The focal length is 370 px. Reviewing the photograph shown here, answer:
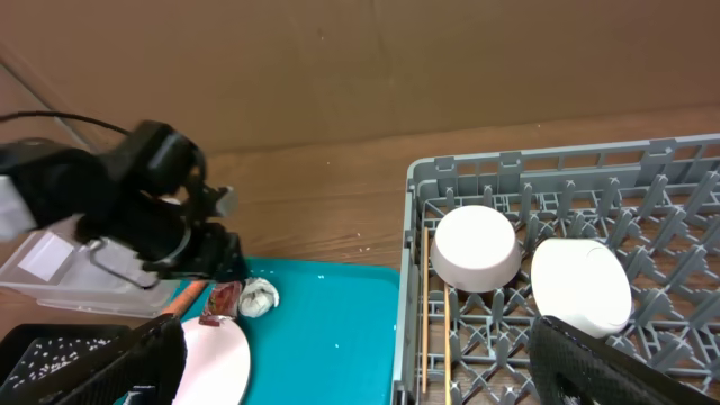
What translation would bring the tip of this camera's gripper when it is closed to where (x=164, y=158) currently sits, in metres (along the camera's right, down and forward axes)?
(-0.197, -0.079, 0.279)

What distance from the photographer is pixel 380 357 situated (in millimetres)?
485

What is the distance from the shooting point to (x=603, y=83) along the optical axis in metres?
0.625

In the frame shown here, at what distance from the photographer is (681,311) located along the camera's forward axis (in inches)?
16.83

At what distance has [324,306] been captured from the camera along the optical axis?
556mm

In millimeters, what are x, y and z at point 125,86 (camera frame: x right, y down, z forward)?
(-507, -252, 794)

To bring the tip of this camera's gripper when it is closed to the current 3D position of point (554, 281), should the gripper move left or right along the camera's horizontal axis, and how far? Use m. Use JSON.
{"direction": "right", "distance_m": 0.208}

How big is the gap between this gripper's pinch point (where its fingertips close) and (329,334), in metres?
0.459

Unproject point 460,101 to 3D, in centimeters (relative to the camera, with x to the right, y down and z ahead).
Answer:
(19.8, -18.9, 69.4)

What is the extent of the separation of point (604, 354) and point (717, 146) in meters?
0.601

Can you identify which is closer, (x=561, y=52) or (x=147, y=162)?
(x=147, y=162)

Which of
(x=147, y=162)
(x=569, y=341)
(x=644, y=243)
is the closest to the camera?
(x=569, y=341)

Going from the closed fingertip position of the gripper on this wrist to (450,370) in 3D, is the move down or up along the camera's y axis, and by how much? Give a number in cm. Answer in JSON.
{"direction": "down", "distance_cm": 17.4}

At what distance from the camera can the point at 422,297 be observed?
50.7 cm

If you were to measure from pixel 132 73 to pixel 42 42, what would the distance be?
182 mm

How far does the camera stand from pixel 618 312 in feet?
1.218

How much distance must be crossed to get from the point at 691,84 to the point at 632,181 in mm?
245

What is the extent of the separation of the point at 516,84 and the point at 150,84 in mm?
743

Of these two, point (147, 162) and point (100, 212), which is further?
point (147, 162)

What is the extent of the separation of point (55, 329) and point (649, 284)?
3.088ft

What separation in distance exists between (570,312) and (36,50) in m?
1.063

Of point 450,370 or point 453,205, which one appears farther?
point 453,205

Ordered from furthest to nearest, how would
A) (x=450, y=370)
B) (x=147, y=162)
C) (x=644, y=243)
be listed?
1. (x=644, y=243)
2. (x=450, y=370)
3. (x=147, y=162)

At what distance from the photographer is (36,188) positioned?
0.285 metres

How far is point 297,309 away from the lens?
56.4cm

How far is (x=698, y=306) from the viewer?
42.2cm

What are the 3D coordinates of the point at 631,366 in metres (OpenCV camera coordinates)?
(0.050, 0.030, 0.066)
